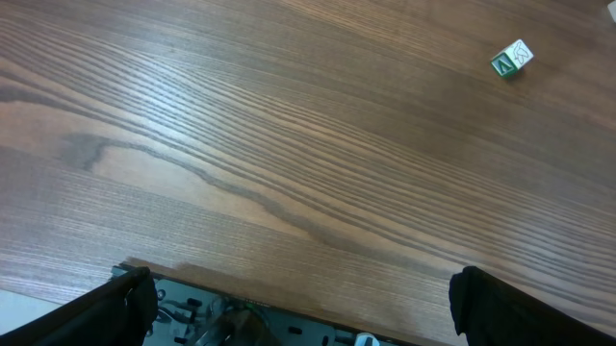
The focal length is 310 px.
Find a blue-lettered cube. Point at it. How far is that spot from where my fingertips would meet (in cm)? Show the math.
Where the fingertips would meet: pixel (306, 284), depth ~ 9.5 cm
Blue-lettered cube: pixel (516, 56), depth ~ 39.1 cm
Ahead = object depth - fingertip depth = 39.1 - 9.5 = 29.6 cm
Right of the fingertips ~ 26.3 cm
Down from the fingertips ~ -18.3 cm
Total distance = sqrt(ahead**2 + right**2 + down**2) = sqrt(29.6**2 + 26.3**2 + (-18.3)**2) = 43.6 cm
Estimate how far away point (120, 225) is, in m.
0.347
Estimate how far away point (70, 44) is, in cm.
36.0
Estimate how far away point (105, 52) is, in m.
0.364
